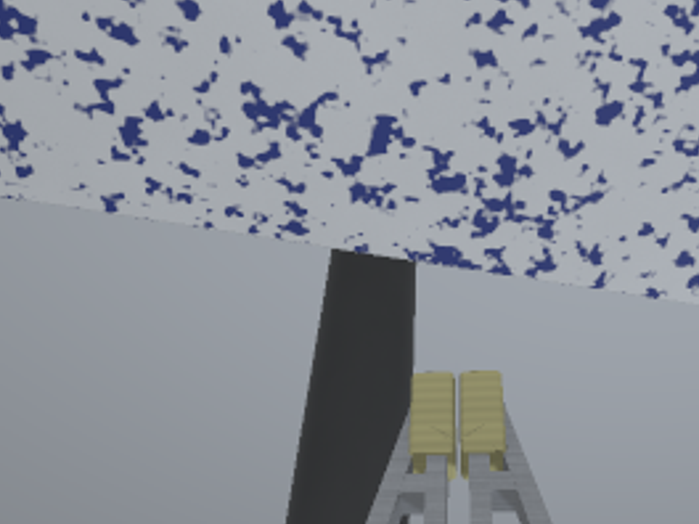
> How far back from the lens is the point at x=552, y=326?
40.8 in
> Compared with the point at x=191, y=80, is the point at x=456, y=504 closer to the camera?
no
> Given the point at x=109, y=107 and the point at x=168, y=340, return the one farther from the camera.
the point at x=168, y=340
